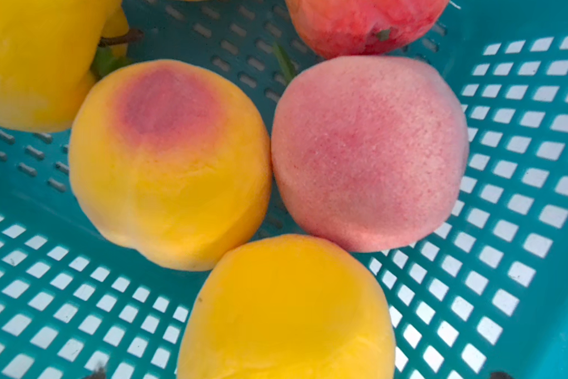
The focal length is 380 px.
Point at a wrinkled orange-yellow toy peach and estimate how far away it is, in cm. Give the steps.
Pixel: (171, 177)
Endpoints: (77, 115), (267, 207)
Size in pixels = √((267 − 77)² + (207 − 115)²) = 211 px
True size ≈ 7.3 cm
Depth = focal length × true size ÷ size in pixels = 380 × 7.3 ÷ 211 = 13.1 cm
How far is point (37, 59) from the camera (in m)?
0.121
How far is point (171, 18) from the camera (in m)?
0.184
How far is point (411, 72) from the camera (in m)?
0.130
